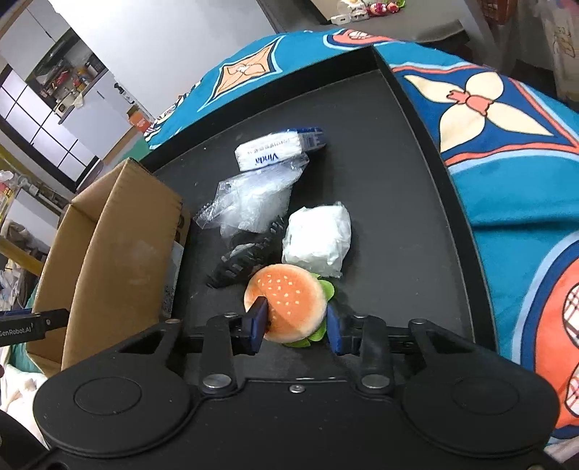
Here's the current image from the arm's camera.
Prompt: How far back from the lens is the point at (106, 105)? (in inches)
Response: From the lens, the point at (106, 105) is about 68.3 in away.

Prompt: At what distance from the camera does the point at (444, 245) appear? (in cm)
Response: The point at (444, 245) appears at a camera distance of 14.4 cm.

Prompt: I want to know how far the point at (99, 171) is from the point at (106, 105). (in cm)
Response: The estimated distance from the point at (106, 105) to the point at (99, 171) is 70.5 cm.

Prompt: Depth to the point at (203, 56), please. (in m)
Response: The point at (203, 56) sits 1.163 m from the camera.

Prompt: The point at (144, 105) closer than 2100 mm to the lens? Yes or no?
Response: yes

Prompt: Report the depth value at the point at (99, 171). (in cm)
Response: Along the camera's viewing axis, the point at (99, 171) is 212.5 cm out.

